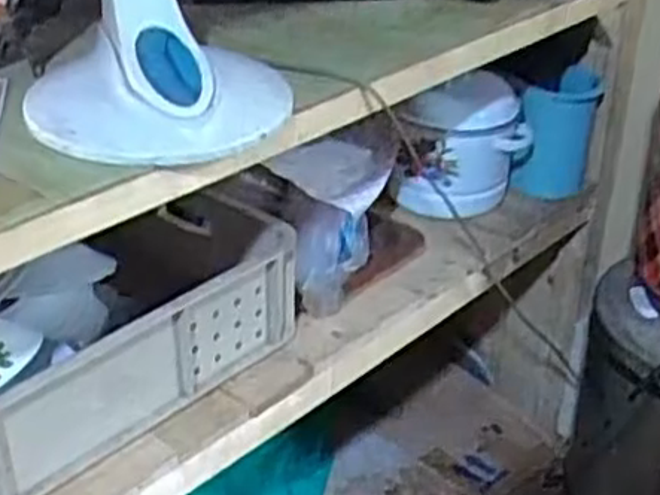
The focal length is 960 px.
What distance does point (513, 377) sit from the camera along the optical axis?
1875mm

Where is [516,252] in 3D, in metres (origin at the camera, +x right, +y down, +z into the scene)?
(0.265, 0.008, 1.392)

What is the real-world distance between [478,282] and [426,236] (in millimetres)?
96

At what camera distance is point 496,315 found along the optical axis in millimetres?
1746

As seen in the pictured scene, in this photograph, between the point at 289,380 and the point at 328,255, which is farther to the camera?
the point at 328,255

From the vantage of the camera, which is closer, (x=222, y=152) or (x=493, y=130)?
(x=222, y=152)

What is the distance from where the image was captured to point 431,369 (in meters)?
1.745

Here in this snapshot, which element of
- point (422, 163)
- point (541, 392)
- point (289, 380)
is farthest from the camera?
point (541, 392)

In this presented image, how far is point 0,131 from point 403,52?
0.452m

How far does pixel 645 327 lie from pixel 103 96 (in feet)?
2.441

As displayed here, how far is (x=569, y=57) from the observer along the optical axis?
1493 millimetres

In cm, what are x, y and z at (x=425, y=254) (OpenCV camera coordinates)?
(12.8, 1.0, 131.5)

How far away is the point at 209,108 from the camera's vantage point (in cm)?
82.2

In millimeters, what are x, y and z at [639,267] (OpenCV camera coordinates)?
(403, 27, 1282)

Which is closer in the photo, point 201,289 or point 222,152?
point 222,152

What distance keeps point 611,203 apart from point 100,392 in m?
0.967

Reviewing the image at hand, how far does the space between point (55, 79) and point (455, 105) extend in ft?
1.989

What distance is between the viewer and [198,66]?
843 mm

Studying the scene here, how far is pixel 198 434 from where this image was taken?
0.982 meters

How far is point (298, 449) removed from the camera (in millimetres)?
1590

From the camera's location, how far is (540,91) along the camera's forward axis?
4.751 feet

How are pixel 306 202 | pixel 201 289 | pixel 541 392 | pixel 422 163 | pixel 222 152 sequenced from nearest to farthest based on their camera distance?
1. pixel 222 152
2. pixel 201 289
3. pixel 306 202
4. pixel 422 163
5. pixel 541 392

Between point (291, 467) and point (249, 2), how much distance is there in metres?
0.762
